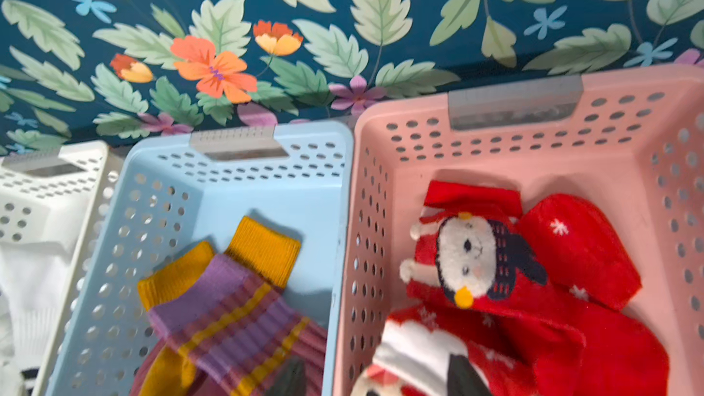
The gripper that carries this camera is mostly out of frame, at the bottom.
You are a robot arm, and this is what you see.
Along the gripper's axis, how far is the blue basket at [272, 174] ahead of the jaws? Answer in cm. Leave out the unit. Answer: 21.3
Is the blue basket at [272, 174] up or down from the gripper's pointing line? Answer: down
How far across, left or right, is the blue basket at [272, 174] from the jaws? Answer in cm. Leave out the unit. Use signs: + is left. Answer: 8.9
